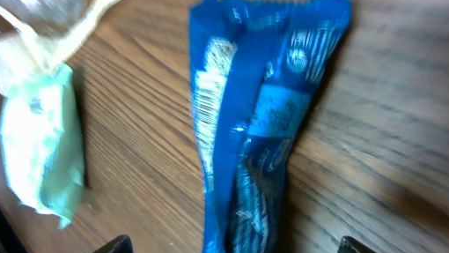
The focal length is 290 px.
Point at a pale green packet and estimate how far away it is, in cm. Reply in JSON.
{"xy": [40, 143], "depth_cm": 21.9}
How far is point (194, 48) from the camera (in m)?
0.11
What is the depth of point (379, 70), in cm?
10.1
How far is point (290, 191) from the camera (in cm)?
13.2
